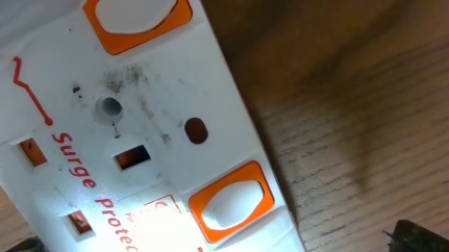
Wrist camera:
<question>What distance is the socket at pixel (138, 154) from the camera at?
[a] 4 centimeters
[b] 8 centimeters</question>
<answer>b</answer>
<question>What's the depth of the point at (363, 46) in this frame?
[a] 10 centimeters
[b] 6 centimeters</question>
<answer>a</answer>
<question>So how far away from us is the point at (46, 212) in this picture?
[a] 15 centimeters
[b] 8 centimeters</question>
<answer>b</answer>
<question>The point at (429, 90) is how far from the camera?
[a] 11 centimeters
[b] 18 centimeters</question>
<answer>a</answer>
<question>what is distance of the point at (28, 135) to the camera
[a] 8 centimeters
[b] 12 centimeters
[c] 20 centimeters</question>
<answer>a</answer>
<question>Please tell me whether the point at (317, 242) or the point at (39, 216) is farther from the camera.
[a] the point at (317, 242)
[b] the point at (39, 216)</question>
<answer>a</answer>
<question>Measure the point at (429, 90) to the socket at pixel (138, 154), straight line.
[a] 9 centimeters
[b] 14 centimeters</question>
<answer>a</answer>
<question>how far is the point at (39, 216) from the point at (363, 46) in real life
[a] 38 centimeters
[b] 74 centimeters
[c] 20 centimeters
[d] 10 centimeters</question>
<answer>d</answer>
